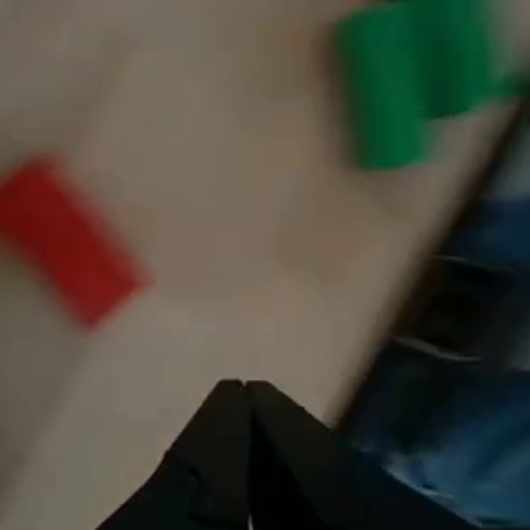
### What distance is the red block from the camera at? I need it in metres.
0.20 metres

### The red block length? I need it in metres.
0.06 metres

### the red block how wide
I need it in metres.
0.03 metres

